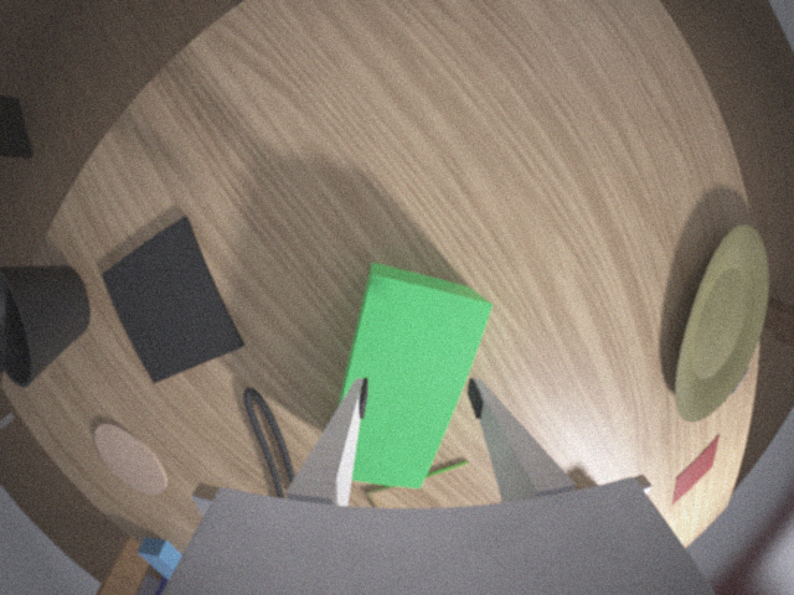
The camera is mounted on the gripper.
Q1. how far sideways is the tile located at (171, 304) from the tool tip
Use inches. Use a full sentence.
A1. Lining my fingers up with the tile located at (171, 304) takes a sideways move of 6.2 in left.

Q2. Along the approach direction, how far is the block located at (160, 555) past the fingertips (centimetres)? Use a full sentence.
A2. The fingertips would come level with the block located at (160, 555) after a forward move of 0.8 cm.

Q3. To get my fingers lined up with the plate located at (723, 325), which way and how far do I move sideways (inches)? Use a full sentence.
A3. In the left-right direction, the plate located at (723, 325) is displaced from the claw by 13.9 in right.

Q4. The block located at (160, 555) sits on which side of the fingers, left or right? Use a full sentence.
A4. Relative to the gripper, the block located at (160, 555) is on the left.

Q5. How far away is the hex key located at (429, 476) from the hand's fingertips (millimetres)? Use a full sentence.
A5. The hex key located at (429, 476) sits 134 mm from the gripper's fingertips.

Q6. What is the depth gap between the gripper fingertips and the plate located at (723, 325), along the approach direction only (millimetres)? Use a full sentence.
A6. Measured along the approach axis, the fingertips are short of the plate located at (723, 325) by 89 mm.

